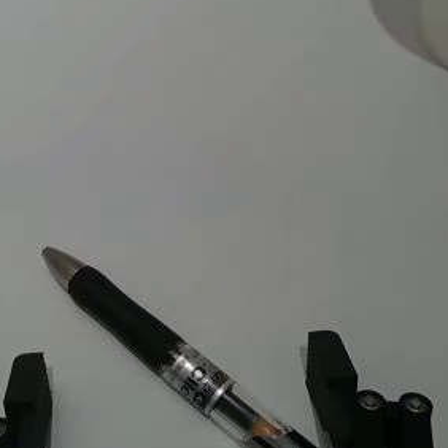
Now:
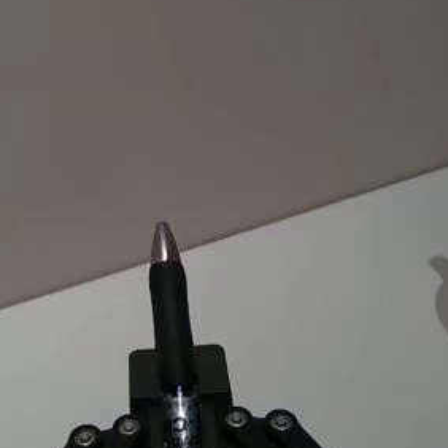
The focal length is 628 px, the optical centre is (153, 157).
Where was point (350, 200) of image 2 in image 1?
out of view
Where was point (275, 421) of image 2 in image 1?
on the gripper
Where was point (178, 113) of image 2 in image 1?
out of view
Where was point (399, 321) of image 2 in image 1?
[318, 5]
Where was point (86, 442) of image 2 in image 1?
on the gripper
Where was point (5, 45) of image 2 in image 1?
out of view
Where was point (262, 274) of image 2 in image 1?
out of view
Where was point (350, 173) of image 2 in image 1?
out of view
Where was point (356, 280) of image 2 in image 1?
out of view
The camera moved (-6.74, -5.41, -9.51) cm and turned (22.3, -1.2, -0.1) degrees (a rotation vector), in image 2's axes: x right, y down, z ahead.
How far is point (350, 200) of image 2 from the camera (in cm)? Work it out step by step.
Same point in image 1: out of view, so can't triangulate
Depth by eye ≈ 46.3 cm
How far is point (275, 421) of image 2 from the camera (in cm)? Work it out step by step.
Same point in image 1: it moves with the camera, so can't triangulate
Depth by eye ≈ 14.7 cm
